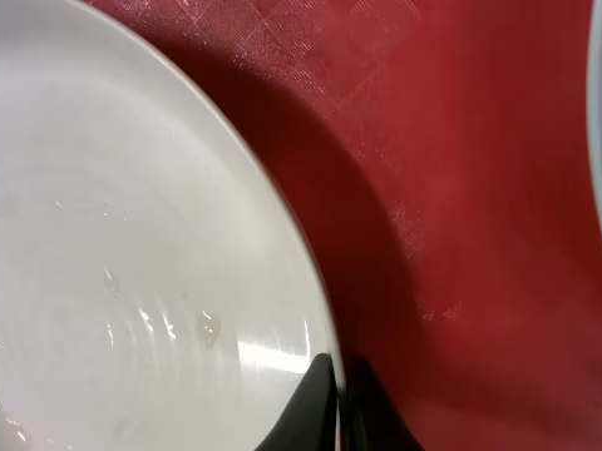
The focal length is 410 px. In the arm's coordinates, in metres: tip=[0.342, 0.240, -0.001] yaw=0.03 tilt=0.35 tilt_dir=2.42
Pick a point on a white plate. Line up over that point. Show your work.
White plate: pixel (137, 320)
Spot straight below the gripper: (346, 360)
Gap right in the image ≈ -0.061 m
Gap up in the image ≈ 0.005 m
Image right, in the arm's axes = (cos(yaw), sin(yaw)) = (cos(0.03), sin(0.03)) = (1.000, 0.030)
Image up, in the arm's axes = (-sin(yaw), cos(yaw)) = (-0.030, 1.000)
Move = gap right × image right + gap up × image up = -0.061 × (1.000, 0.030) + 0.005 × (-0.030, 1.000) = (-0.061, 0.003) m
New position = tip + move = (0.342, 0.240) + (-0.061, 0.003) = (0.281, 0.243) m
Length of the move = √((-0.061)² + 0.003²) = 0.061 m
Lined up already (within 0.02 m)? 0.061 ≥ 0.02, so no
